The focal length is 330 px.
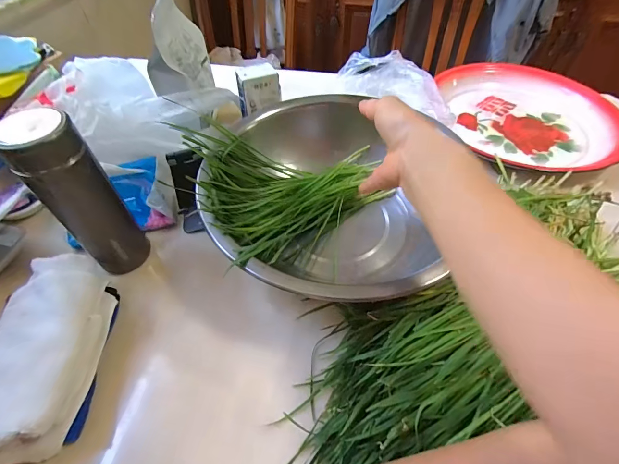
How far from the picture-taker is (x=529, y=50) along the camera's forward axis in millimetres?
1060

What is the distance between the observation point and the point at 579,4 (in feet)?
3.582

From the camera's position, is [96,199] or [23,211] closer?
[96,199]

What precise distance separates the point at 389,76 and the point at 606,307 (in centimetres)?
57.3

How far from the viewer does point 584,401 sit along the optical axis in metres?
0.163

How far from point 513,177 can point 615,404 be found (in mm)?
375

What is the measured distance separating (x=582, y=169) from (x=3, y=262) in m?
0.828

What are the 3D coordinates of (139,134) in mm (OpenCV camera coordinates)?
(-238, -137, 460)

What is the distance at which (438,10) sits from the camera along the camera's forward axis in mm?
1021

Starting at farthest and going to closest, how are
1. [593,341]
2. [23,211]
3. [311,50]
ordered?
[311,50]
[23,211]
[593,341]

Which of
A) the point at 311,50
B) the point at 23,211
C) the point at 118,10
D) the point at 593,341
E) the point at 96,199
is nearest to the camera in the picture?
the point at 593,341

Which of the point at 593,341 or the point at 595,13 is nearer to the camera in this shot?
the point at 593,341

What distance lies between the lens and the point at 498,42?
101.9 cm

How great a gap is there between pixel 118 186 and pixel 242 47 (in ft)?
3.440

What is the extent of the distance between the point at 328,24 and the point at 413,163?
125.4cm

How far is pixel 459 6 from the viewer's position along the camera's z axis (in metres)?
1.003

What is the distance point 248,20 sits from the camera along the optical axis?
1.222 meters

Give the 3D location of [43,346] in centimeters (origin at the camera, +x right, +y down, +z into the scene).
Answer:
(-24.1, 10.3, 29.8)

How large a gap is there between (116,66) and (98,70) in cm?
3.0

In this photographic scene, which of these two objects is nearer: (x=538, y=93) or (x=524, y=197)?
(x=524, y=197)

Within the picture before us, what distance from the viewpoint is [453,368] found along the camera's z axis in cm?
30.4

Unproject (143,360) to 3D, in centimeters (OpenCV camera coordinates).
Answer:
(-17.9, 13.9, 35.5)

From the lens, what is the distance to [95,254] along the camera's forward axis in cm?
38.8
